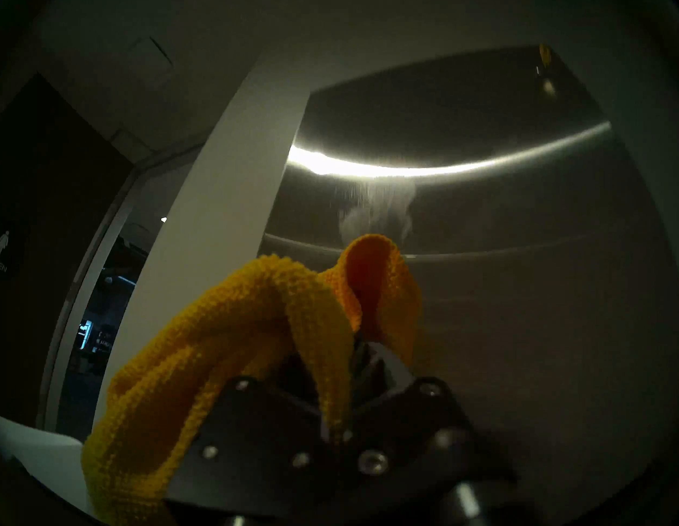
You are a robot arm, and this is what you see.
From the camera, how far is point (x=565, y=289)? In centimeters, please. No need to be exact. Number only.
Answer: 12
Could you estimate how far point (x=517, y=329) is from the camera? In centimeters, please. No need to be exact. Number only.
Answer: 13
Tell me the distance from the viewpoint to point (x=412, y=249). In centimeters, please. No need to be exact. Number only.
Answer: 17
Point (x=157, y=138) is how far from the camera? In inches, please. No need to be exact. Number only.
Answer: 54
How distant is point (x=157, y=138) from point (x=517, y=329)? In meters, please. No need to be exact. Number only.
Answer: 1.87
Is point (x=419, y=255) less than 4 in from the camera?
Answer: No
